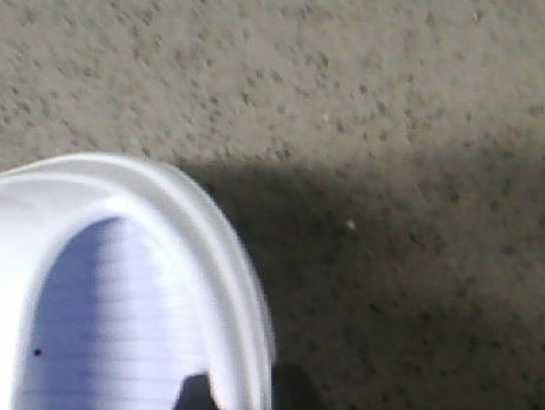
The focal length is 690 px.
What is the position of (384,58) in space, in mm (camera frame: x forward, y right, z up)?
(218, 35, 45)

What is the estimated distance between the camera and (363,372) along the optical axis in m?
0.20

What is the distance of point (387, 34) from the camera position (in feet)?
0.72

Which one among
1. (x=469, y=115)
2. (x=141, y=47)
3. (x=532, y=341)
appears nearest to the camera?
(x=532, y=341)

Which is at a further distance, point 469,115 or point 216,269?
point 469,115

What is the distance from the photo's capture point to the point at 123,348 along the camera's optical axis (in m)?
0.14

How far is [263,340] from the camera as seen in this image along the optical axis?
11.1 cm

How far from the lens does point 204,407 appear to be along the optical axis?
97 millimetres

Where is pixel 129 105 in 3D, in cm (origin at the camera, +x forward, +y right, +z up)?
(23.9, -4.9, 3.4)

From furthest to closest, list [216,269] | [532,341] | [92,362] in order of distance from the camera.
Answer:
[532,341], [92,362], [216,269]

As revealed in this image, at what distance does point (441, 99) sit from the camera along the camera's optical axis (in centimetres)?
21.1

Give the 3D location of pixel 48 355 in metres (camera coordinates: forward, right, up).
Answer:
(0.138, -0.045, -0.030)

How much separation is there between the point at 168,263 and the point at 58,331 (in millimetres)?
28

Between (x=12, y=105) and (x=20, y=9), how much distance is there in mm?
38

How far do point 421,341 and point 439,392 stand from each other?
1.4cm

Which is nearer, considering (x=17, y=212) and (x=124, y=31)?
(x=17, y=212)

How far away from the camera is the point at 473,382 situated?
0.19m

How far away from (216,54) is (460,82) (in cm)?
8.0

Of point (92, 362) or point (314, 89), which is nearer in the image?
point (92, 362)

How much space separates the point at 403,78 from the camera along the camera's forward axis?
215 mm

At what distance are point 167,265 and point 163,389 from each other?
24 mm

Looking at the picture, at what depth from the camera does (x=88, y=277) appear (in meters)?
0.14
